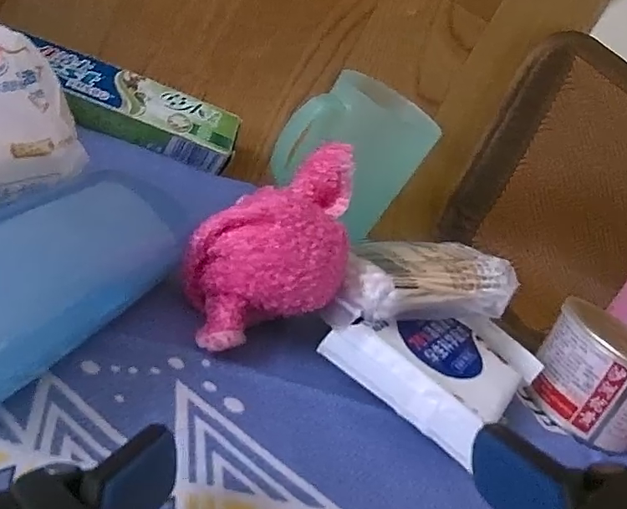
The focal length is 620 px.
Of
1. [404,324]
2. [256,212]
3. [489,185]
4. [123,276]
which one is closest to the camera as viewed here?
[123,276]

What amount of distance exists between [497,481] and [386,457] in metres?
0.102

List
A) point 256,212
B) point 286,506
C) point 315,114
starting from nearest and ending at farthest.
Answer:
point 286,506 < point 256,212 < point 315,114

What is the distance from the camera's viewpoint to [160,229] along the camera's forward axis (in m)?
0.241

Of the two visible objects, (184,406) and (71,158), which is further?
(71,158)

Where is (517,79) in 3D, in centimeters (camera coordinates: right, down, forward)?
(16.3, -14.3, 47.3)

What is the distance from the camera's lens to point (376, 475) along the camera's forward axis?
0.692ft

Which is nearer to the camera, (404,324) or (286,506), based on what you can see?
(286,506)

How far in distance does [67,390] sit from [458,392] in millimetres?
148

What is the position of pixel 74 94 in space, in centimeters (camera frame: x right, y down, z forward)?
(-15.4, -10.5, 37.4)

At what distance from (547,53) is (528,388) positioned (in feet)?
0.943

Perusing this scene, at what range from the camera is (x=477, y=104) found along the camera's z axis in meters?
0.502

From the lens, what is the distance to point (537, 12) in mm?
467

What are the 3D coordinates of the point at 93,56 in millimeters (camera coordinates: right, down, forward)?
(-167, -151, 436)

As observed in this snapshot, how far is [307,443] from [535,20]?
0.413 m

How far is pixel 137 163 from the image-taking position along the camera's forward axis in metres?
0.368

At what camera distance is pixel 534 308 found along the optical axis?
0.534 metres

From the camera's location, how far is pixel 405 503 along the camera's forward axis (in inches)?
8.04

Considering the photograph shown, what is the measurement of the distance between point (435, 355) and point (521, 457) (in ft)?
0.447

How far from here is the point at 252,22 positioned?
1.464 feet

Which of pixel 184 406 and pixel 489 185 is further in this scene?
pixel 489 185

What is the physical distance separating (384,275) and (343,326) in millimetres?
27

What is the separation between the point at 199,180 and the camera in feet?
1.272
